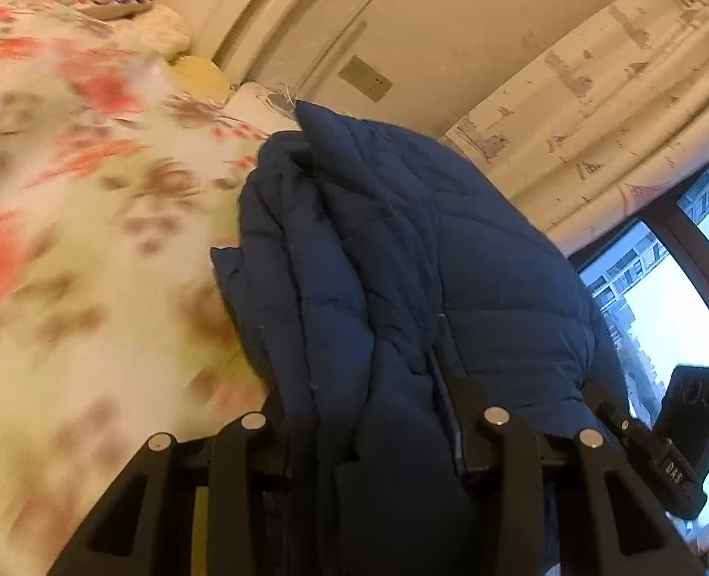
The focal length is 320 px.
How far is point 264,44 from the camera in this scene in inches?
30.77

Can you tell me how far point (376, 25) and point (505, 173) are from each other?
632 millimetres

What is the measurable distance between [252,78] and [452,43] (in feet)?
2.24

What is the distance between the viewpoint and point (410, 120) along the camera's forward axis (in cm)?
106.3

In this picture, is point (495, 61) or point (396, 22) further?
point (495, 61)

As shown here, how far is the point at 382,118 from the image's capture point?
1047mm

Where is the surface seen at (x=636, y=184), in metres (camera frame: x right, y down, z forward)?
(0.538, -0.195, 0.421)

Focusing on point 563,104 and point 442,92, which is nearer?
point 563,104

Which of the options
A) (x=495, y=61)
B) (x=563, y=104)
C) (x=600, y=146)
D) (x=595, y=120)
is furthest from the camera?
(x=495, y=61)

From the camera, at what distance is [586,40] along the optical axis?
0.57 metres

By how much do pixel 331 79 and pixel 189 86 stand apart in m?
0.48

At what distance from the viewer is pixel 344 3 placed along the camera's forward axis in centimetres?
71.4

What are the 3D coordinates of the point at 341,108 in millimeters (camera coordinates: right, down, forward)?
(-53, -618, 1003)

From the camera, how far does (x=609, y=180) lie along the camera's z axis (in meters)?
0.46

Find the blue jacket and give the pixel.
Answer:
(406, 268)

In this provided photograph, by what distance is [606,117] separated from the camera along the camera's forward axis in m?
0.53

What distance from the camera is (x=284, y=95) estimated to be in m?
0.91

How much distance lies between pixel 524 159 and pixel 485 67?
0.49 m

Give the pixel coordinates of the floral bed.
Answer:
(60, 246)
